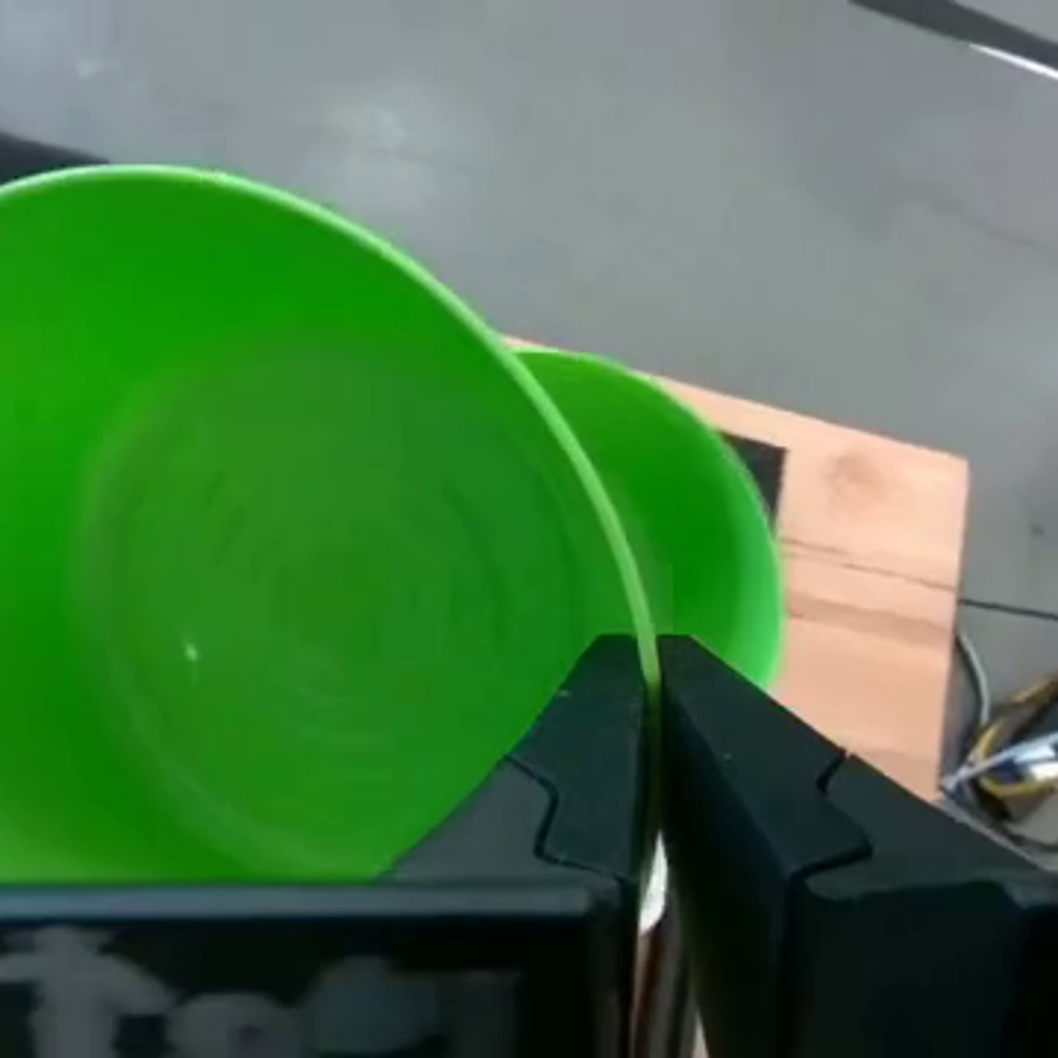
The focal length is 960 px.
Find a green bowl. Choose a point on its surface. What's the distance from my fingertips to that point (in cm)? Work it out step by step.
Where the fingertips would meet: at (671, 690), depth: about 10.9 cm
Green bowl: at (692, 515), depth: about 25.1 cm
Ahead = object depth - fingertip depth = 25.1 - 10.9 = 14.2 cm
Right of the fingertips: about 1.9 cm
Down from the fingertips: about -2.1 cm
Distance = sqrt(ahead^2 + right^2 + down^2) = sqrt(14.2^2 + 1.9^2 + (-2.1)^2) = 14.5 cm
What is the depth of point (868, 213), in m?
1.515
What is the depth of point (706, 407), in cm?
45.1
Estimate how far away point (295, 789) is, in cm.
15.4
